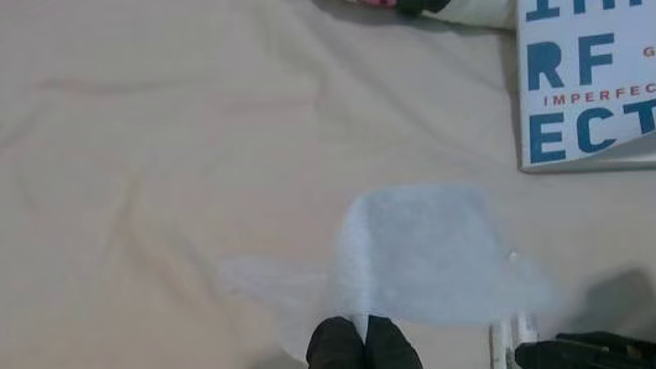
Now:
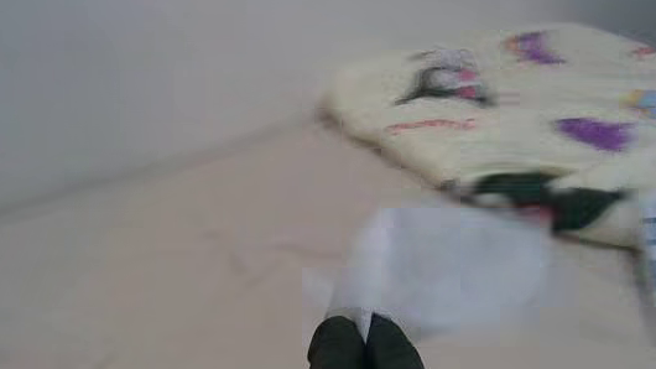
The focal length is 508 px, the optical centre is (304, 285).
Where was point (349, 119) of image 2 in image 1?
out of view
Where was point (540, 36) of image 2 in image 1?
out of view
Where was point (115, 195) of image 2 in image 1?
out of view
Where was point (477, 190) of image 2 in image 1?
out of view
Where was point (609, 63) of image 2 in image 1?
out of view
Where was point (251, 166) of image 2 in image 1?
out of view
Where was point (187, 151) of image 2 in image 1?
out of view
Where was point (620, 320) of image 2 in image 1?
[475, 139]
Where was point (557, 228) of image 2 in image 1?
[412, 11]
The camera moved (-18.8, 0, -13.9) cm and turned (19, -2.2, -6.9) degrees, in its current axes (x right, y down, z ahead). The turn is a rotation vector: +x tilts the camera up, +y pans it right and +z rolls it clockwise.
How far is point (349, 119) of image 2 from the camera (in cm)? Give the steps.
Same point in image 1: out of view, so can't triangulate
Estimated depth: about 92.1 cm
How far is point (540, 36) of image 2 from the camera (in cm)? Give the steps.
Same point in image 1: out of view, so can't triangulate
Estimated depth: about 105.2 cm
